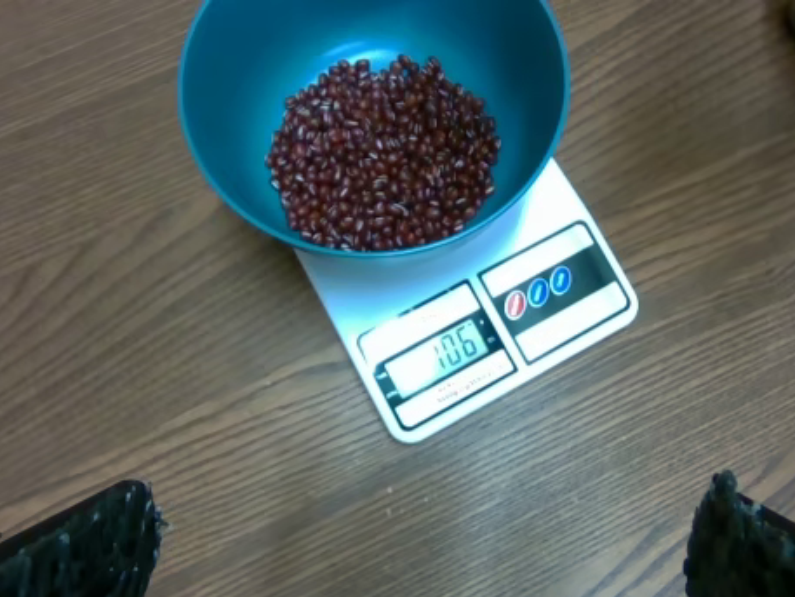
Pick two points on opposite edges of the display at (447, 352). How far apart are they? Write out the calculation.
True size ~ 5.2 cm
Opposite edges: (394, 381), (481, 334)
Apparent size = sqrt((481 - 394)**2 + (381 - 334)**2) = 99 px
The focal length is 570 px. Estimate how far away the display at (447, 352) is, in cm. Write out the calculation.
Depth = focal length * true size / apparent size = 570 * 5.2 / 99 = 29.9 cm
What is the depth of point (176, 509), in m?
0.292
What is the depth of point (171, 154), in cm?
34.2
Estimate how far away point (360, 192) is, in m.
0.277
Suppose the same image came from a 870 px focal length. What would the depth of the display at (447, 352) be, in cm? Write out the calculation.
Depth = focal length * true size / apparent size = 870 * 5.2 / 99 = 45.7 cm
